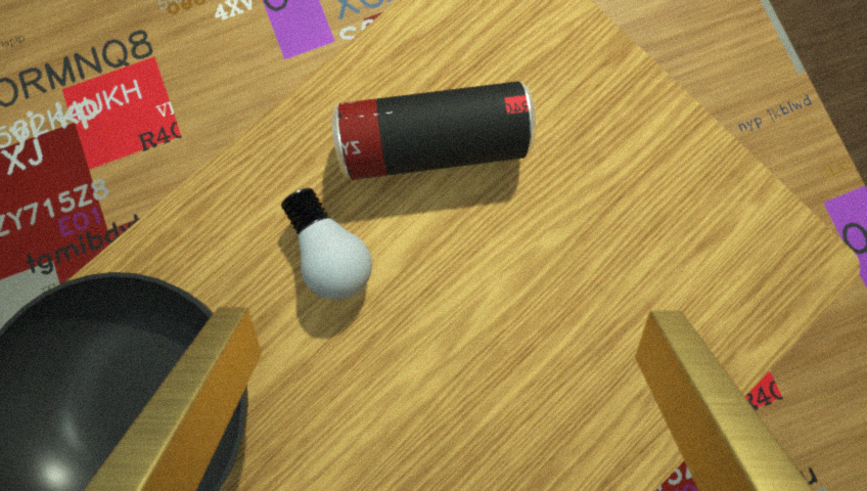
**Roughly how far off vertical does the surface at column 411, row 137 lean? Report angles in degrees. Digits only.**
64

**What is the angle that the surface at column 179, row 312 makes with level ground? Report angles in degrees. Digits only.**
39

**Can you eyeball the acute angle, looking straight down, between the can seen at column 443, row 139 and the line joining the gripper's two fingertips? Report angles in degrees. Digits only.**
8

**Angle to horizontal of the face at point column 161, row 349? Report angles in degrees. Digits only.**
2

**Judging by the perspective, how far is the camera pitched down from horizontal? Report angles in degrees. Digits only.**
83

